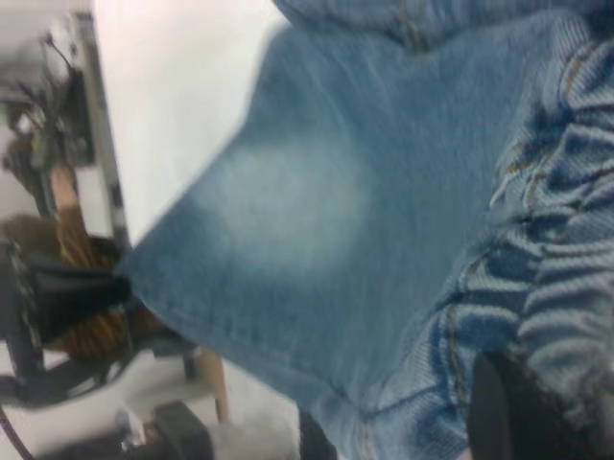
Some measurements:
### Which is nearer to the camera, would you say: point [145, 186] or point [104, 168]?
point [145, 186]

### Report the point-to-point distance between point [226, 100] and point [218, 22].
approximately 62 mm

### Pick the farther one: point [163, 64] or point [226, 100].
point [163, 64]

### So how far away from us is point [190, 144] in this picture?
approximately 597 mm

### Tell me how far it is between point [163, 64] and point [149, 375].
approximately 2160 mm

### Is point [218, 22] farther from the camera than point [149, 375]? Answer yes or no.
no

